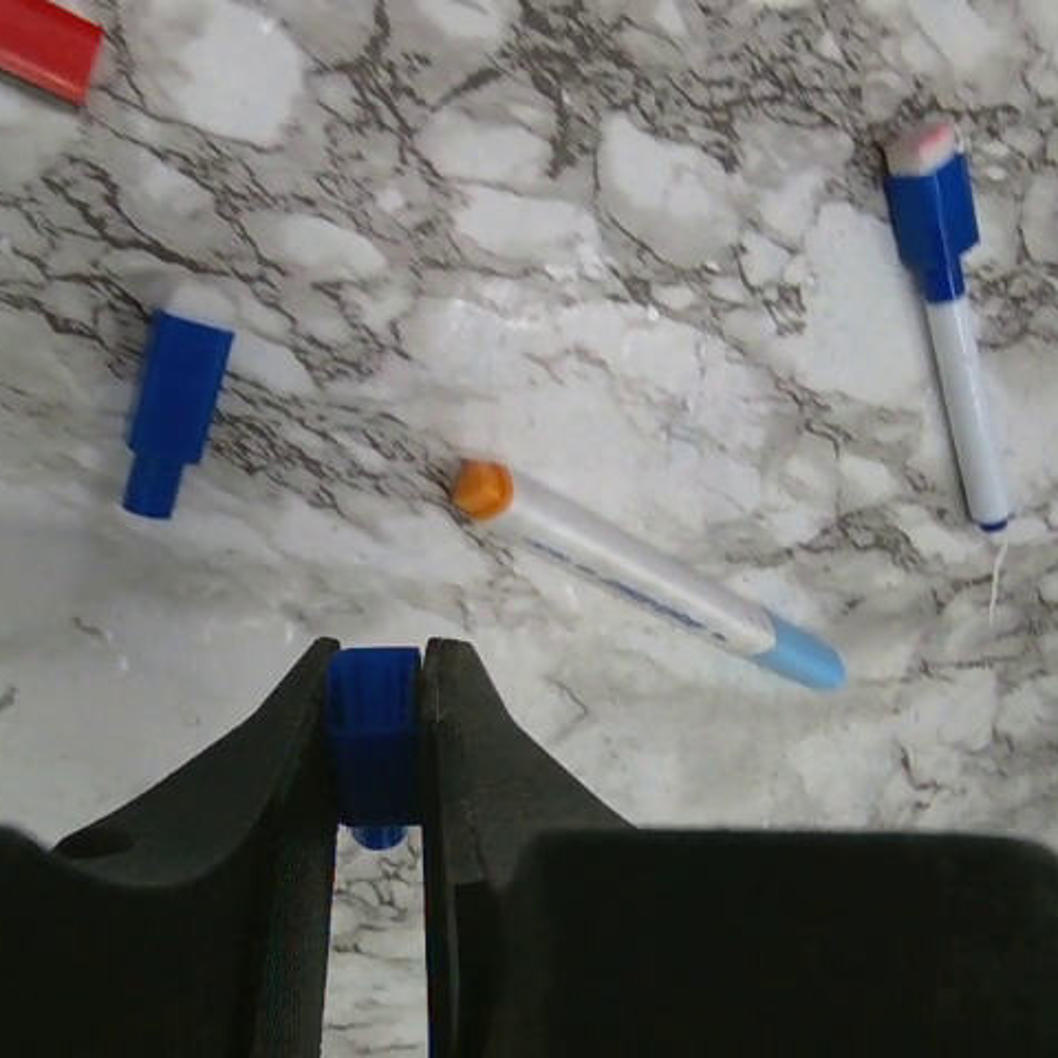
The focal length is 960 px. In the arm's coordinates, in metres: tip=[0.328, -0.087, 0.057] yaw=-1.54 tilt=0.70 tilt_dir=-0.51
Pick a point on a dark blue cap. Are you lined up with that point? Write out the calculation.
Dark blue cap: pixel (369, 715)
Spot straight below the gripper: (301, 574)
Offset right in the picture ≈ -0.014 m (measured in the arm's xy plane; from this camera angle, the point appears right of the landing spot)
Offset up in the picture ≈ 0.006 m (measured in the arm's xy plane; from this camera angle, the point appears below the landing spot)
Picture right, in the arm's axes = (cos(yaw), sin(yaw)) = (cos(-1.54), sin(-1.54)) = (0.031, -1.000)
Picture up, in the arm's axes = (-sin(yaw), cos(yaw)) = (1.000, 0.031)
Move = offset right × picture right + offset up × picture up = -0.014 × (0.031, -1.000) + 0.006 × (1.000, 0.031) = (0.006, 0.014) m
Target = tip + move = (0.328, -0.087) + (0.006, 0.014) = (0.334, -0.073) m
Distance to move = √(0.006² + 0.014²) = 0.015 m
Lined up (within 0.02 m)? 0.015 < 0.02, so yes
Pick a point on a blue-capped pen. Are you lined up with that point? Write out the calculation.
Blue-capped pen: pixel (929, 175)
Spot straight below the gripper: (301, 574)
Offset right in the picture ≈ 0.139 m
Offset up in the picture ≈ 0.078 m
Picture right, in the arm's axes = (cos(yaw), sin(yaw)) = (cos(-1.54), sin(-1.54)) = (0.031, -1.000)
Picture up, in the arm's axes = (-sin(yaw), cos(yaw)) = (1.000, 0.031)
Move = offset right × picture right + offset up × picture up = 0.139 × (0.031, -1.000) + 0.078 × (1.000, 0.031) = (0.082, -0.137) m
Target = tip + move = (0.328, -0.087) + (0.082, -0.137) = (0.410, -0.224) m
Distance to move = √(0.082² + (-0.137)²) = 0.160 m
Lined up (within 0.02 m)? 0.160 ≥ 0.02, so no
